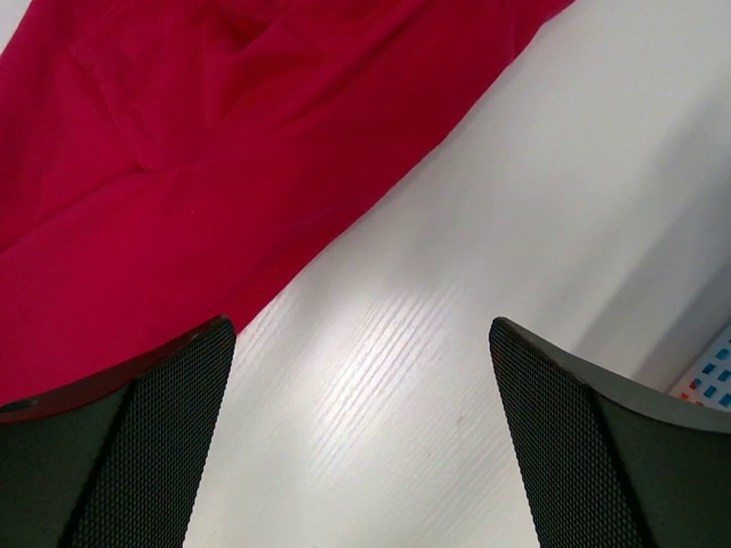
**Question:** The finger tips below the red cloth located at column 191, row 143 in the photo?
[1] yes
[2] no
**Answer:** [1] yes

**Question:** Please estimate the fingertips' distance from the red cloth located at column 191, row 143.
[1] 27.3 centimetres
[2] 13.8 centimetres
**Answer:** [2] 13.8 centimetres

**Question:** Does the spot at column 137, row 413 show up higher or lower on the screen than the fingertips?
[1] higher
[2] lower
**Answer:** [2] lower

